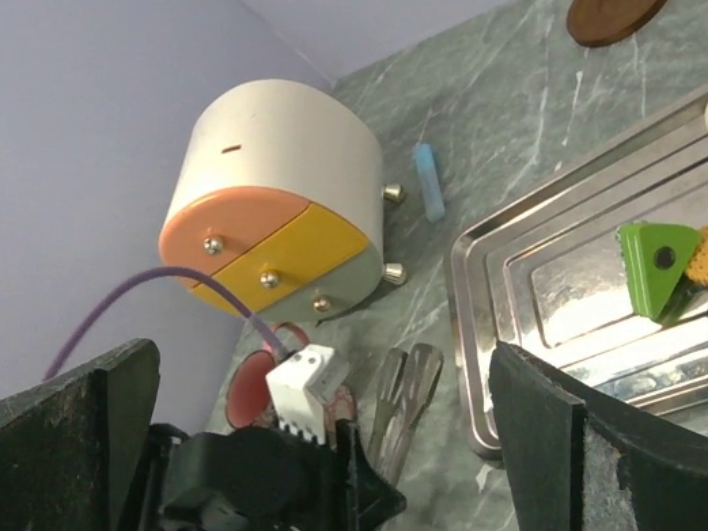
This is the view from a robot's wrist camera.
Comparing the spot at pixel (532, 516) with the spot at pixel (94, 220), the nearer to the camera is the spot at pixel (532, 516).
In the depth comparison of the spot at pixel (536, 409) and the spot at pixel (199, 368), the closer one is the spot at pixel (536, 409).
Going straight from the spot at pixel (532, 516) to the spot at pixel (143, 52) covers 91.1 centimetres.
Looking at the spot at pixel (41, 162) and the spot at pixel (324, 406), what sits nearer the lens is the spot at pixel (324, 406).
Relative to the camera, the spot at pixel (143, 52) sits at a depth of 87.4 centimetres.
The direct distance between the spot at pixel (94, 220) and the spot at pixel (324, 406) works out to 52.3 centimetres.
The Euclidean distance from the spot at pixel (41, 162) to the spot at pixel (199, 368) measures 36.3 centimetres.
